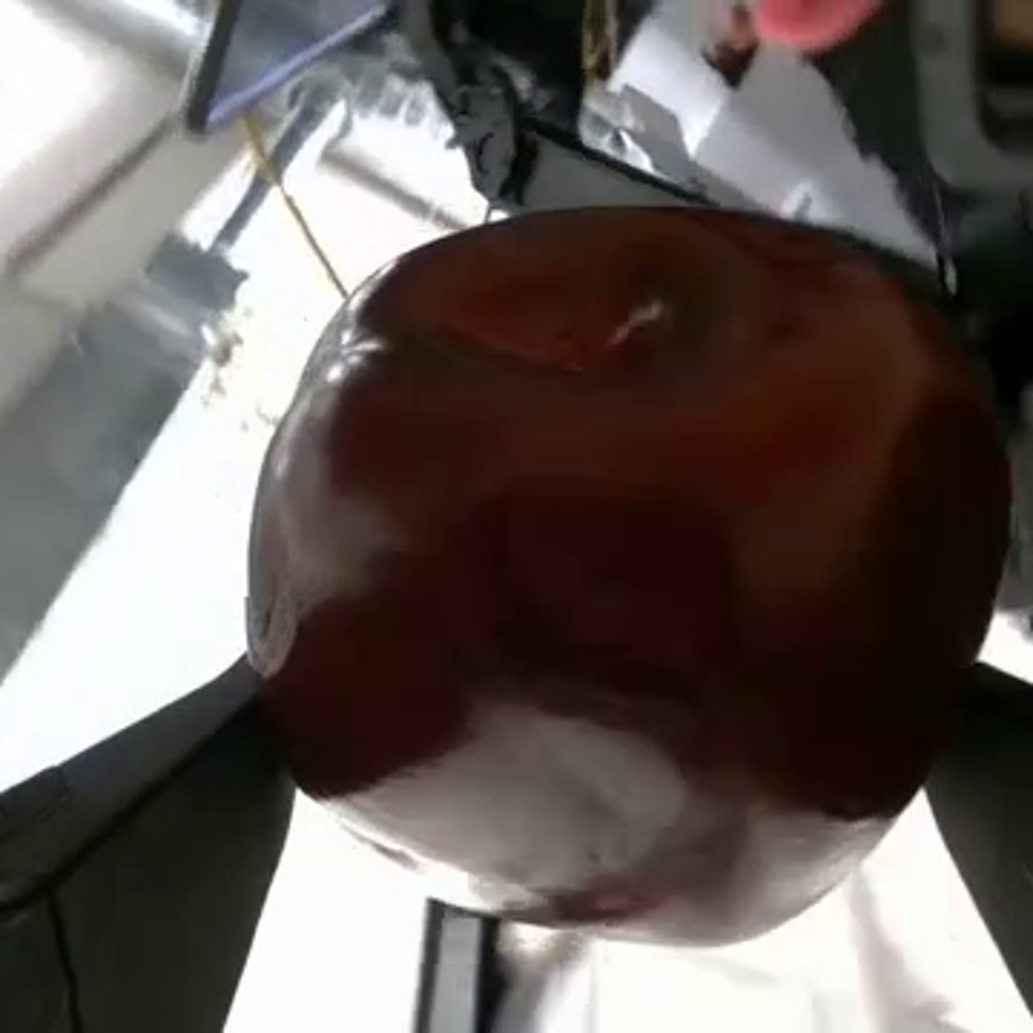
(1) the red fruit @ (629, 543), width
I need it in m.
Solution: It's about 0.066 metres across.
